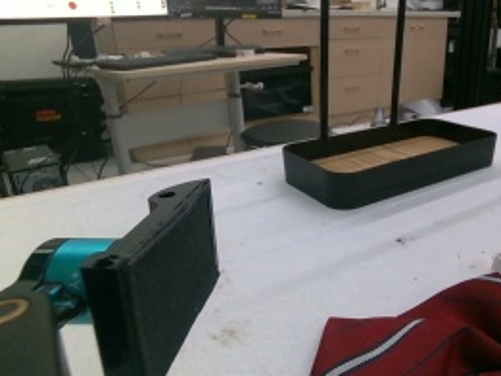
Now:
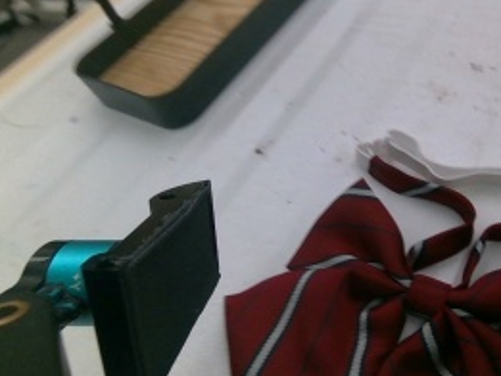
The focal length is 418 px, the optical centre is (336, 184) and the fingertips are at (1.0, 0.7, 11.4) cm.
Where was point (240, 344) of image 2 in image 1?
[329, 351]
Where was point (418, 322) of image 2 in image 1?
out of view
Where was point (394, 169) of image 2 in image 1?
out of view
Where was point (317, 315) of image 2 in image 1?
[418, 354]
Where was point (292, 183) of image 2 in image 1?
[423, 268]
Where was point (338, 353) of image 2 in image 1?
out of view
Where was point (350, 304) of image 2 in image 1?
[457, 362]
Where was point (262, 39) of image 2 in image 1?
[428, 178]
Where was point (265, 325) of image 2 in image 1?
[361, 345]
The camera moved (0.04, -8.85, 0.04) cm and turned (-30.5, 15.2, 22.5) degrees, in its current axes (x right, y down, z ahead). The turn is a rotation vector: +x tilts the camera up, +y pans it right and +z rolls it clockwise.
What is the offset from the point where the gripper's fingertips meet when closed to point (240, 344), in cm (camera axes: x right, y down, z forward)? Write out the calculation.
Match in image 1: (329, 351)
Lens distortion: small
Corrected for the turn = (329, 351) rotated by (30.5, -15.2, -22.5) degrees = (239, 138)
Parallax in y = 138 - 344 = -206 px
Pixels from centre = 138 - 184 = -46 px
Depth = (focal length · move down - pixels from centre · move ahead) / parallax = (418 · (-8.85) - (-46) · 0.04) / (-206) = (-3699.3 - (-1.84)) / (-206) = -3697.46 / (-206) = 17.9 cm
Right of the camera = (x - centre x) · depth / focal length = (240 - 336) · 17.9 / 418 = -4.1 cm
Down from the camera = (y - centre y) · depth / focal length = (344 - 184) · 17.9 / 418 = 6.9 cm
From the fingertips = (right, down, depth) - fingertips = (-4.1, 6.9, 17.9) - (1.0, 0.7, 11.4) = (-5.1, 6.2, 6.5) cm
Is that point where the fingertips would close? no
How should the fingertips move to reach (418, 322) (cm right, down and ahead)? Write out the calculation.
Match in image 1: out of view, so can't triangulate
Depth by eye ≈ 17.7 cm
Right of the camera = (x - centre x) · depth / focal length = (418 - 336) · 17.7 / 418 = 3.5 cm
Down from the camera = (y - centre y) · depth / focal length = (322 - 184) · 17.7 / 418 = 5.8 cm
From the fingertips = (right, down, depth) - fingertips = (3.5, 5.8, 17.7) - (1.0, 0.7, 11.4) = (2.5, 5.1, 6.3) cm
Is that point where the fingertips would close? no
